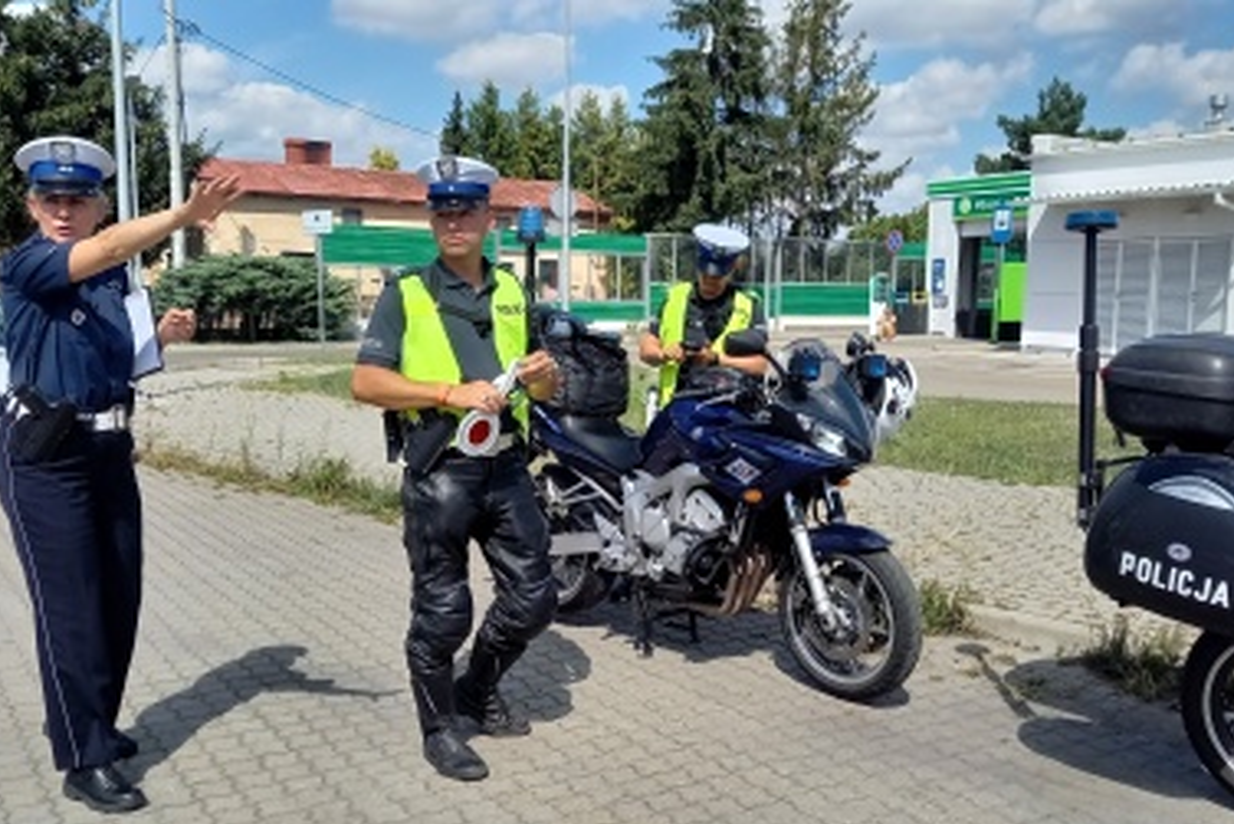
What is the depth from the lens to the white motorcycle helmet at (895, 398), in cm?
502.7
